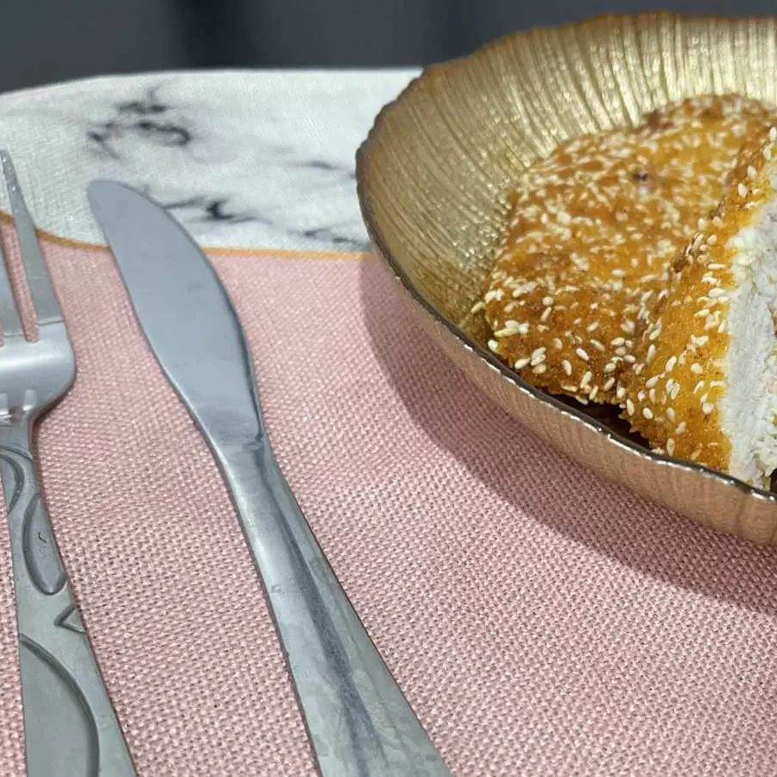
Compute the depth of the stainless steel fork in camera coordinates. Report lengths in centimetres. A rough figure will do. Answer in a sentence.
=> The camera is separated from the stainless steel fork by 24 cm.
